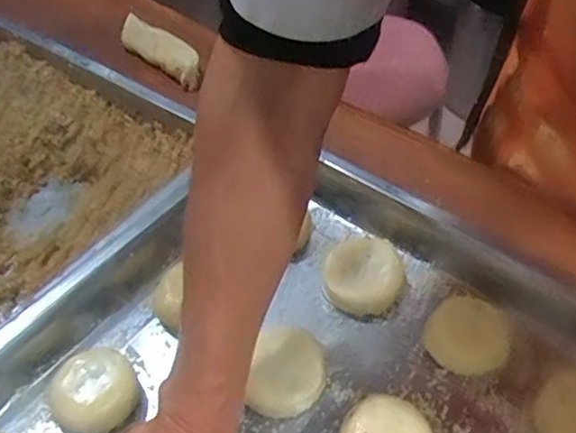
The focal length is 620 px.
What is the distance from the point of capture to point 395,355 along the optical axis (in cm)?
44.8

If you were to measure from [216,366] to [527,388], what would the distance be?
0.744 ft

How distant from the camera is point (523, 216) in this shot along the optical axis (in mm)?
591

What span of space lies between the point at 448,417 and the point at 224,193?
22.5 cm

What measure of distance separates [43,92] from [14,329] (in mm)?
330

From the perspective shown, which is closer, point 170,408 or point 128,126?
point 170,408

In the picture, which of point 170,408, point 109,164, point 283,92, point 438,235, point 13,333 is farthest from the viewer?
point 109,164

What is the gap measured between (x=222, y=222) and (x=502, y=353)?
22.9 cm

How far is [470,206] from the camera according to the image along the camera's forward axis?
0.600m

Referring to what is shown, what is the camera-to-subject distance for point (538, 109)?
0.534 meters

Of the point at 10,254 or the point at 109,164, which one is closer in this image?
the point at 10,254

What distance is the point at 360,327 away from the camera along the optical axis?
1.517 ft

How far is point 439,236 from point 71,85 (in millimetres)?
415

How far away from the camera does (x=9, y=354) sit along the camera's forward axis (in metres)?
0.406

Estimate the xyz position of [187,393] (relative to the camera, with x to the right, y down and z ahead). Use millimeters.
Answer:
(-57, 101, 352)

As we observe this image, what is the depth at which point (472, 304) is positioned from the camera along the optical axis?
44.3 cm

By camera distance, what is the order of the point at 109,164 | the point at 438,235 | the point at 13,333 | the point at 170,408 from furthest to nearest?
the point at 109,164 → the point at 438,235 → the point at 13,333 → the point at 170,408

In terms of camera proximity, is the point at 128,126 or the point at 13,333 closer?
the point at 13,333

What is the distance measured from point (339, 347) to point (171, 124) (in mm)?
279

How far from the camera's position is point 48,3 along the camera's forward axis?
0.879m

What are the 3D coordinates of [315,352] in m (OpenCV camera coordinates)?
(0.018, 0.092, 0.421)

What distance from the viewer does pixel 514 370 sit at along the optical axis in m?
0.440

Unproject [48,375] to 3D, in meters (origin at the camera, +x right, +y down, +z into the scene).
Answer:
(-0.165, 0.110, 0.425)
